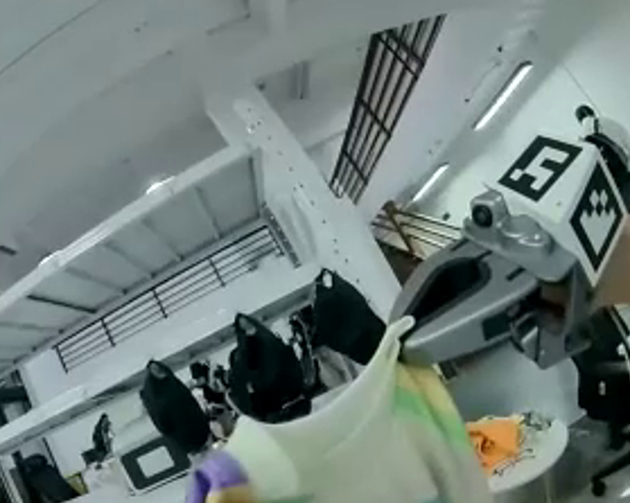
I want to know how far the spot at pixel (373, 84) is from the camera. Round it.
Roughly 467 centimeters from the viewpoint.

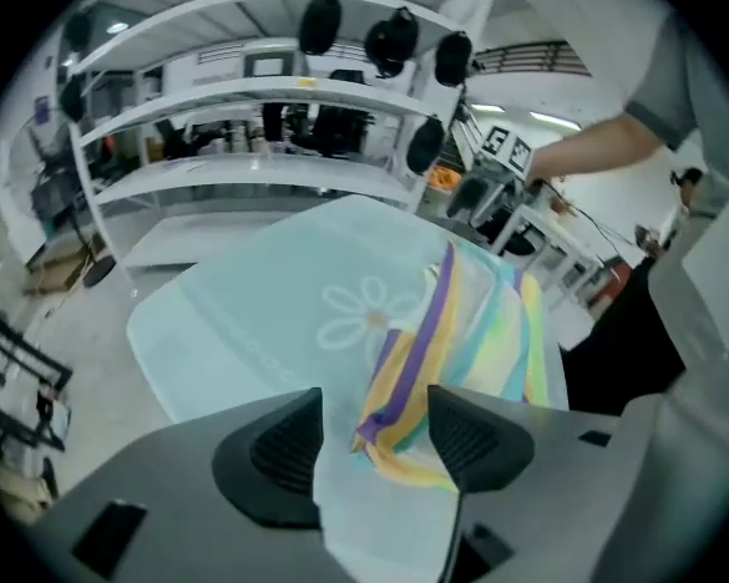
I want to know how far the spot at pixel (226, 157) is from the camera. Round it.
Roughly 87 centimeters from the viewpoint.

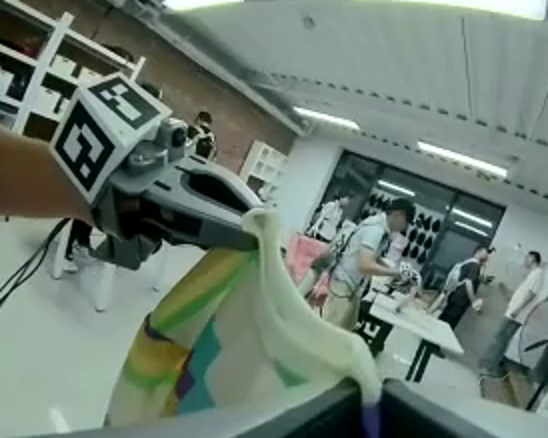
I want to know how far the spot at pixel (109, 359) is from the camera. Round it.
Roughly 171 centimeters from the viewpoint.

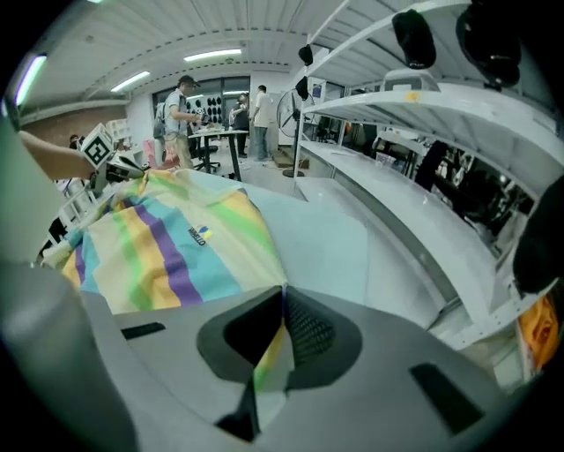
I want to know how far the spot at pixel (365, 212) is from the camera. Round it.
Roughly 118 centimeters from the viewpoint.

